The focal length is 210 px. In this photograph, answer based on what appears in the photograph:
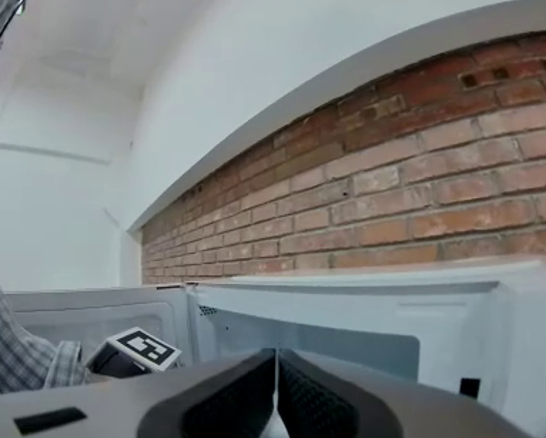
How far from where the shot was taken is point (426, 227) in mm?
373

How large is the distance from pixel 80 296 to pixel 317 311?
273 millimetres

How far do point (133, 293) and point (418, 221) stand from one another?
50.5 cm

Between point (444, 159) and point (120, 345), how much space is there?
579 millimetres

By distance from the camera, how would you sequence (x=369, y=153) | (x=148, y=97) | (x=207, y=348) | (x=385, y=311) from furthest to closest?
1. (x=148, y=97)
2. (x=369, y=153)
3. (x=207, y=348)
4. (x=385, y=311)

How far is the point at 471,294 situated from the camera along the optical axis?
0.083 meters

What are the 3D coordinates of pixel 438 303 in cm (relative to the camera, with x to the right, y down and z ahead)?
(9.3, 4.5, 9.7)

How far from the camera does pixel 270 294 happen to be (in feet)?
0.632

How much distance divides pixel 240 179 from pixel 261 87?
356 millimetres

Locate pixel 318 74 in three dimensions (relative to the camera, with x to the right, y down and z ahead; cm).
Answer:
(10.1, -32.7, 44.4)

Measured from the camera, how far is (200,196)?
1.067m

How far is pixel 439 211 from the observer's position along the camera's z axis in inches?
14.17

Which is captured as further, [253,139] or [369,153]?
[253,139]

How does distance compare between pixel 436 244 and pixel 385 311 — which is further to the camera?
pixel 436 244

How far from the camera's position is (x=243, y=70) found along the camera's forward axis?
649mm

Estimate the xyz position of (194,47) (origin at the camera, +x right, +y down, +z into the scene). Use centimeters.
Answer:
(-45.1, -101.0, 106.7)

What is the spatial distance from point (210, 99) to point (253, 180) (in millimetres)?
377

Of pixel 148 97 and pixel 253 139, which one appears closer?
pixel 253 139

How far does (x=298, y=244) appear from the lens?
0.594 metres

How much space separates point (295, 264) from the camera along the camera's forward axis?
59.1 cm

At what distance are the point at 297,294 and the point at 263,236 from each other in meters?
0.536

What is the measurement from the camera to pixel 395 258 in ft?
1.336

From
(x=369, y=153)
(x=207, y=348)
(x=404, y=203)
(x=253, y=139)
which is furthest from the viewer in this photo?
(x=253, y=139)
